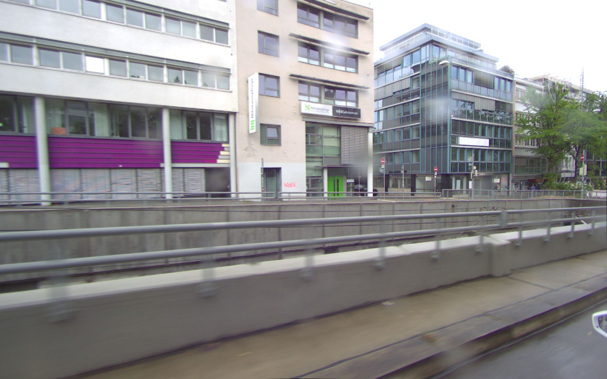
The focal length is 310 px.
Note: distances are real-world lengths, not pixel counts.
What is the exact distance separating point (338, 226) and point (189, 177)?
1312 cm

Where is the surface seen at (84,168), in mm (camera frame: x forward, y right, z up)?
(18754, -13347, 1349)

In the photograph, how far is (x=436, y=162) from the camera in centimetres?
3563

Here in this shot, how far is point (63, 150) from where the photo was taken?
1809 cm

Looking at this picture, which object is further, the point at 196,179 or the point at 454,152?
the point at 454,152

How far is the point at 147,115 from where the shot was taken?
24.2 m

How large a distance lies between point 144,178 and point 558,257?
21.3 metres

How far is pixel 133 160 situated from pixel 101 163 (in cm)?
173

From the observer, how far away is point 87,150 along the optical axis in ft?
61.4

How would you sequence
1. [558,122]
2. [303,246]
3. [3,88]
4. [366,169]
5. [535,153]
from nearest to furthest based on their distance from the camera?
[303,246] < [3,88] < [366,169] < [558,122] < [535,153]

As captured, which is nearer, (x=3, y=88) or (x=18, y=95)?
(x=3, y=88)

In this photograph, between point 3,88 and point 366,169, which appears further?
point 366,169

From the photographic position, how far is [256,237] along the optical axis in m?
11.4

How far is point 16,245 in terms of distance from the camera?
801cm

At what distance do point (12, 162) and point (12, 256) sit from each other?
12.7m

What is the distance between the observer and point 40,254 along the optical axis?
27.0ft

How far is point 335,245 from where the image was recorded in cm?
1356

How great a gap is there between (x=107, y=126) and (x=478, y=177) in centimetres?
4080

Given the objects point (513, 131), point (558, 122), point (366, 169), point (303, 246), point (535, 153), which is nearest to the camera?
point (303, 246)

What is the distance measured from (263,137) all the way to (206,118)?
5.74 m

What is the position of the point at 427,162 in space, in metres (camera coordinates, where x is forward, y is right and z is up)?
(38.84, 15.15, 3.55)

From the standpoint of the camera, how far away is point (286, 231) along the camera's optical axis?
12.0m

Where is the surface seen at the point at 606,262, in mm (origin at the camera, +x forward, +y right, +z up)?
(5642, 5457, -1233)
